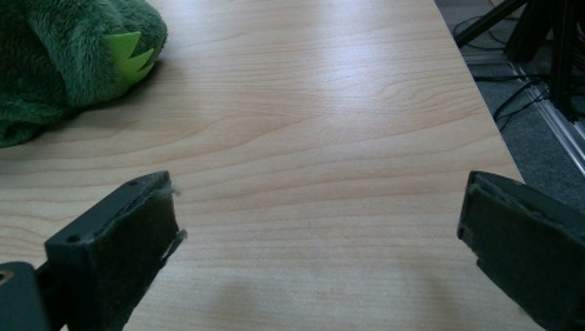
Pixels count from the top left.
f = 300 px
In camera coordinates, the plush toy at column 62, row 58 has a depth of 160 mm.
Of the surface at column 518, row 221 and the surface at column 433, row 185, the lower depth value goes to the surface at column 518, row 221.
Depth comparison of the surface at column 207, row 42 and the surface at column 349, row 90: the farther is the surface at column 207, row 42.
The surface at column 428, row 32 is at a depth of 211 mm.
